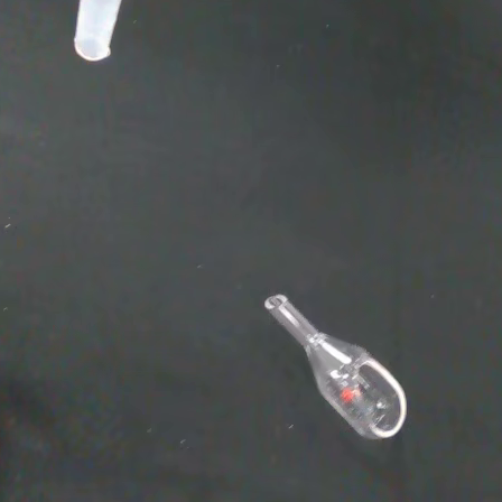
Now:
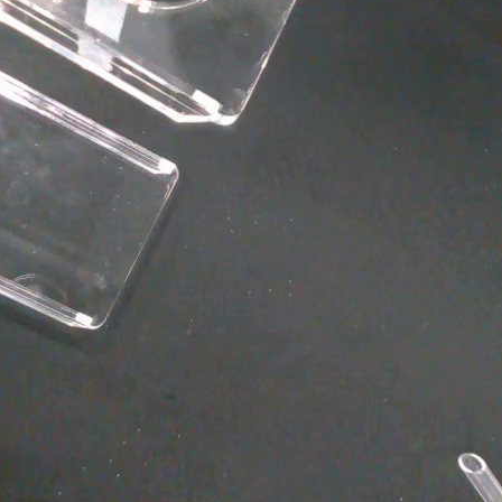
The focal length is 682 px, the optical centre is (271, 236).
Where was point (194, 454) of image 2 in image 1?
[20, 321]
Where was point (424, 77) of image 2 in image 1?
[217, 18]
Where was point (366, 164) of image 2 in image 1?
[168, 88]
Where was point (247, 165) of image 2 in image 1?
[54, 95]
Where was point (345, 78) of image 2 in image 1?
[143, 23]
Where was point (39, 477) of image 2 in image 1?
out of view
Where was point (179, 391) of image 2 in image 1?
[3, 274]
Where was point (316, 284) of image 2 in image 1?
[127, 184]
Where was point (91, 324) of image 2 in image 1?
out of view
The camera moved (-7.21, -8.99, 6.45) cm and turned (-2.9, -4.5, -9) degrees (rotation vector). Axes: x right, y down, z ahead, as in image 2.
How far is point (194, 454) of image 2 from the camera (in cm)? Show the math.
Match in image 1: (20, 321)
Lens distortion: small
With the camera's turn undone = (20, 321) rotated by (2.9, 4.5, 9) degrees = (73, 250)
Disparity in y = 250 - 454 = -204 px
Pixels from centre = 250 - 236 = 14 px
Depth = (focal length * move down - pixels from centre * move ahead) / disparity = (682 * (-8.99) - 14 * 6.45) / (-204) = (-6131.18 - 90.3) / (-204) = -6221.48 / (-204) = 30.5 cm
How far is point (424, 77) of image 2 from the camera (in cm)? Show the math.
Match in image 1: (217, 18)
Lens distortion: small
With the camera's turn undone = (217, 18) rotated by (2.9, 4.5, 9) degrees = (308, -22)
Disparity in x = 308 - 424 = -116 px
Pixels from centre = 308 - 271 = 37 px
Depth = (focal length * move right - pixels from centre * move ahead) / disparity = (682 * (-7.21) - 37 * 6.45) / (-116) = (-4917.22 - 238.65) / (-116) = -5155.87 / (-116) = 44.4 cm
